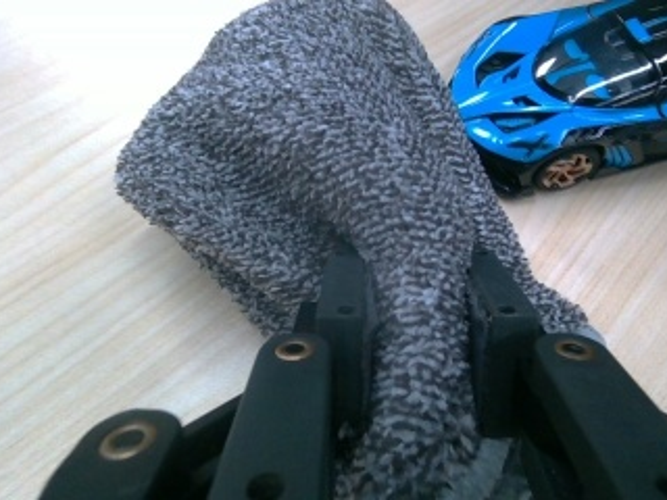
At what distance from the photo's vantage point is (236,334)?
136mm

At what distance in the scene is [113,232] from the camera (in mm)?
153

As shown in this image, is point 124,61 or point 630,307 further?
point 124,61

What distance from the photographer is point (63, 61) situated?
0.19 m

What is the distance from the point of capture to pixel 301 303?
9.7 cm

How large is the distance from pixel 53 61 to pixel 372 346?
7.58 inches

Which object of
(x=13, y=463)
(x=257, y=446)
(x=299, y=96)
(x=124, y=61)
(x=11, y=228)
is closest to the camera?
(x=257, y=446)

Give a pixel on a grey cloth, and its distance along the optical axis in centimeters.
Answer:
(340, 157), 9.1 centimeters

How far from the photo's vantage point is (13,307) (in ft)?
0.46

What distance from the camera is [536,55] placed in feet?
0.53

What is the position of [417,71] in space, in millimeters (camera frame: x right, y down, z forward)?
(21, -44, 110)

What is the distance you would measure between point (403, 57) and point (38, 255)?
127mm

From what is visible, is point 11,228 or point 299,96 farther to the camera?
point 11,228

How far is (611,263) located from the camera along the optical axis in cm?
14.6

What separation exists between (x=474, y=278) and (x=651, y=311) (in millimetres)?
93

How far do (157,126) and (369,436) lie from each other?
0.08 m

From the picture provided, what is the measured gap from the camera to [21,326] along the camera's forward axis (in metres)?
0.14

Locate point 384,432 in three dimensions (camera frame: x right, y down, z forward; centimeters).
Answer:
(0.8, 2.9, 7.1)
